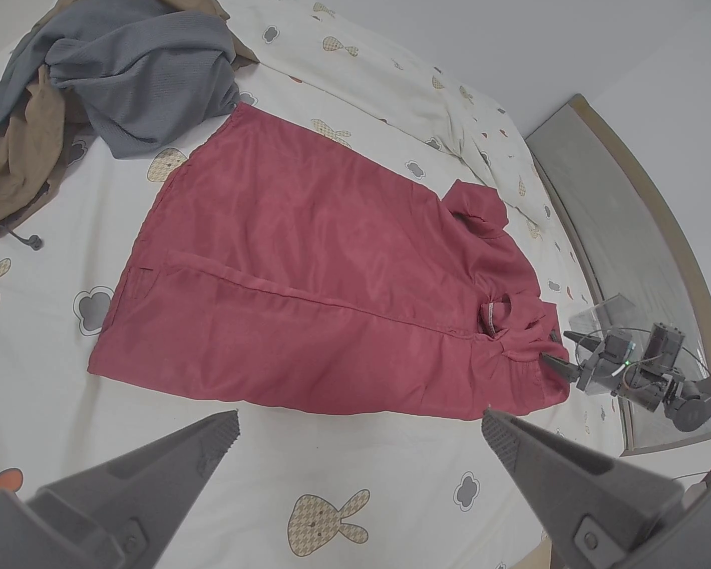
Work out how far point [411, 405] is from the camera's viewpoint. Roughly 235 mm.
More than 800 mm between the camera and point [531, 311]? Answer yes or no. No.
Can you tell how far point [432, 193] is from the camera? Roughly 392 mm.
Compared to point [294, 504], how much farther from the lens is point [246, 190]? Roughly 100 mm.
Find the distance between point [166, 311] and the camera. Roughly 177 mm.
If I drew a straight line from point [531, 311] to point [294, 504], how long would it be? Roughly 419 mm.
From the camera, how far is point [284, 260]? Roughly 261 mm.
